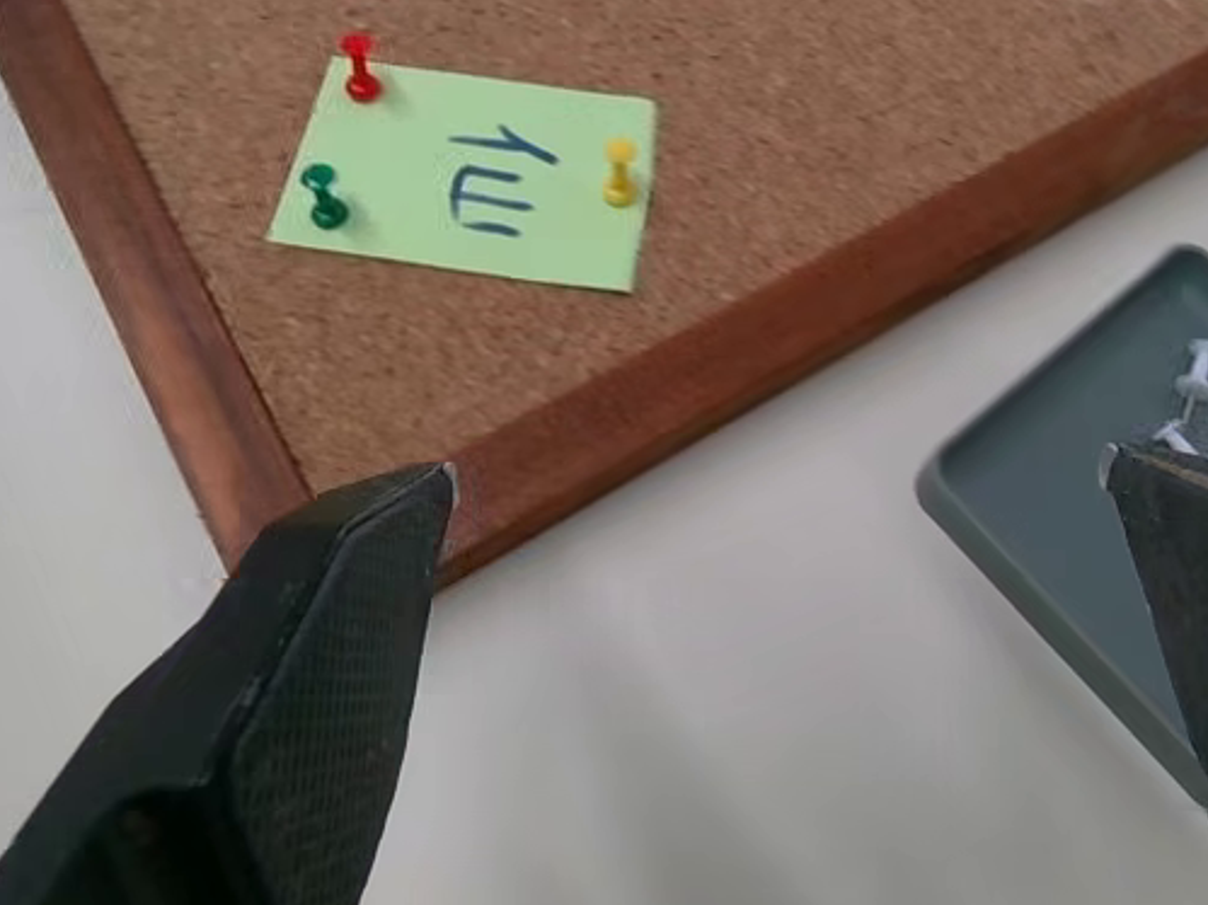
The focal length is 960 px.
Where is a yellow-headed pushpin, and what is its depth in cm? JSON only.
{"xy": [620, 148], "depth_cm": 19.8}
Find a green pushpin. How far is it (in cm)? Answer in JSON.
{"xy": [330, 214], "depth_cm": 19.5}
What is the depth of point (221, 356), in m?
0.181
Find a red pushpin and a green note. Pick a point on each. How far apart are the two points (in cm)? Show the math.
Red pushpin: pixel (361, 83), depth ≈ 20.8 cm
Green note: pixel (466, 173), depth ≈ 20.4 cm
Offset across the image ≈ 3.2 cm
Depth offset = 20.8 - 20.4 = 0.4 cm
Straight-line distance = √(offset across the image² + depth offset²) = √(3.2² + 0.4²) = 3.2 cm
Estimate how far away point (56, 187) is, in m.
0.192
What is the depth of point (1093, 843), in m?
0.171
